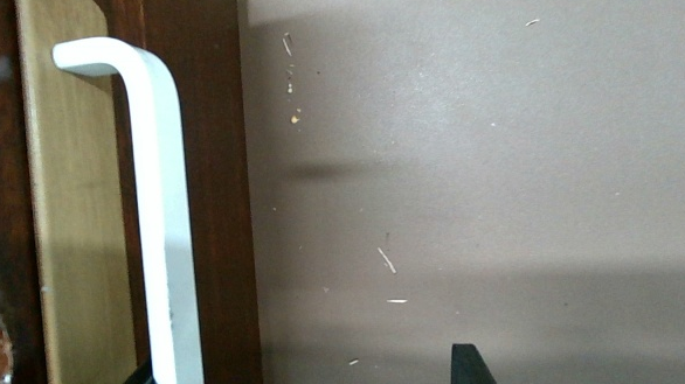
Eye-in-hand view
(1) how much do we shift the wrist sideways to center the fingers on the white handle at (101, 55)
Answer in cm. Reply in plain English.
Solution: I need to move sideways to line up with the white handle at (101, 55), and the move is 6.4 cm to the left.
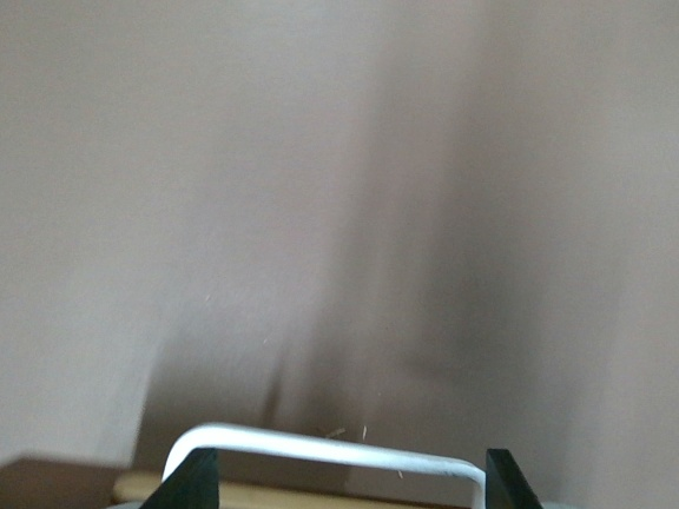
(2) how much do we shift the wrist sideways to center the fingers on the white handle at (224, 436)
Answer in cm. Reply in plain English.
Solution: I need to move sideways to line up with the white handle at (224, 436), and the move is 9.8 cm to the left.
